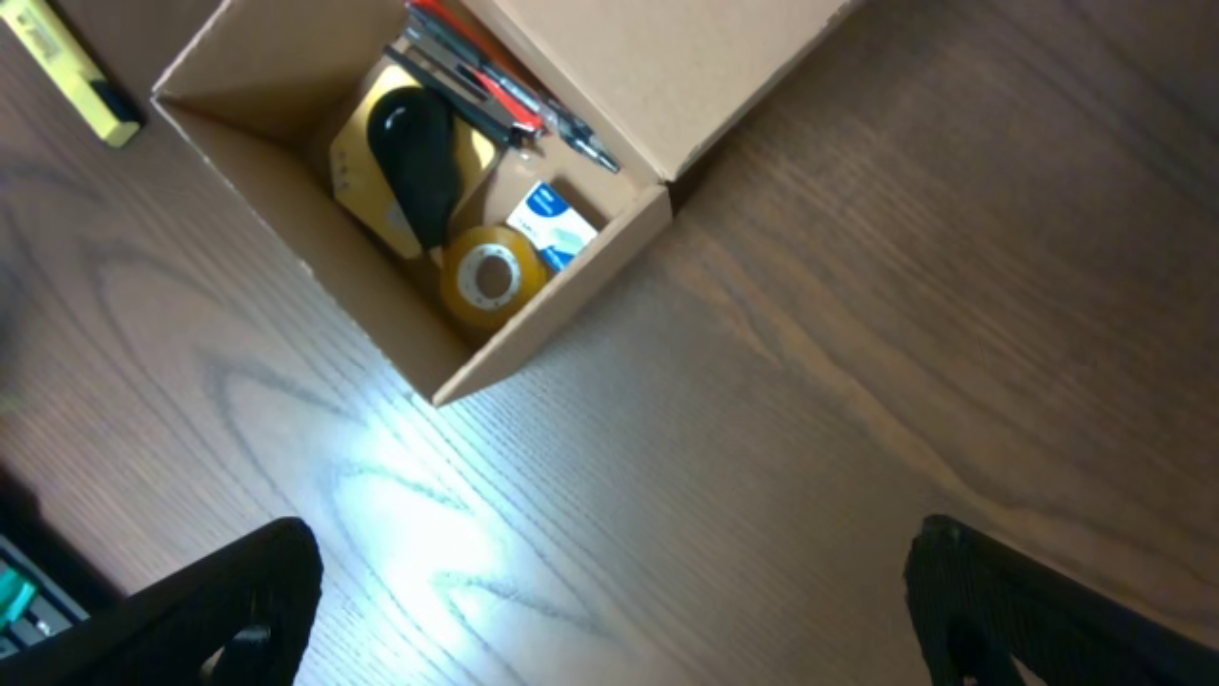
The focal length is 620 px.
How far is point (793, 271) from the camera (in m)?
0.332
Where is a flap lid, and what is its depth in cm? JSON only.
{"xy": [671, 63], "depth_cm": 23.4}
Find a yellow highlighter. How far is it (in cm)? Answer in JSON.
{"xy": [90, 92], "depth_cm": 36.6}
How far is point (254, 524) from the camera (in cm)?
38.7
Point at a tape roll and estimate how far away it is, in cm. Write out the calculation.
Pixel: (492, 279)
Endpoints: (450, 307), (527, 238)
Size in the image = √((527 - 450)² + (307 - 238)²) = 103 px
True size ≈ 5.7 cm
Distance from the camera = focal length × true size / size in the image = 620 × 5.7 / 103 = 34.3 cm
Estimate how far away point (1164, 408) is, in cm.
31.0
